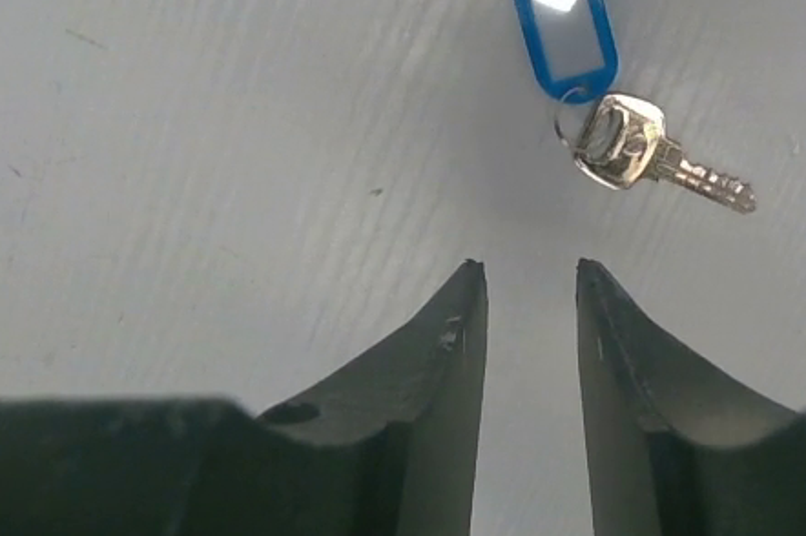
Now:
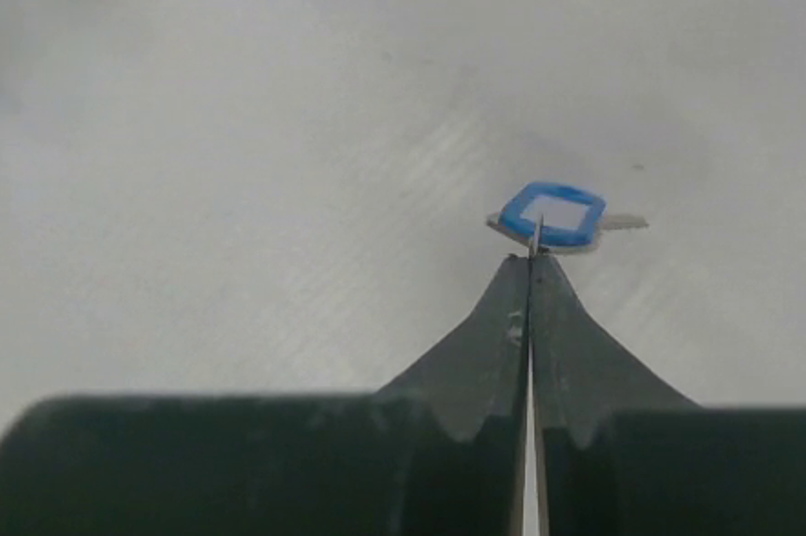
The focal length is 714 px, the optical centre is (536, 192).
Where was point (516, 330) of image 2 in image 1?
on the gripper
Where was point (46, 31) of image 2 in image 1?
out of view
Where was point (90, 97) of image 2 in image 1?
out of view
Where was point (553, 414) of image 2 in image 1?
on the gripper
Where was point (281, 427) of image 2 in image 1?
on the gripper
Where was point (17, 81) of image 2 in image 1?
out of view
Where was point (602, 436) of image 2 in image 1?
on the gripper
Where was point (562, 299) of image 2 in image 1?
on the gripper
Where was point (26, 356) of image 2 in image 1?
out of view
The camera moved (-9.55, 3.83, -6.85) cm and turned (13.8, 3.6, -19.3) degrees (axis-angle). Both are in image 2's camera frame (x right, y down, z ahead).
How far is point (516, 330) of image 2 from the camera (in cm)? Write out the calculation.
Match in image 1: it moves with the camera, so can't triangulate
Depth by eye ≈ 10.4 cm
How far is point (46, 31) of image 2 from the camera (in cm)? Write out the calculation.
Match in image 1: out of view, so can't triangulate
Depth by eye ≈ 25.1 cm
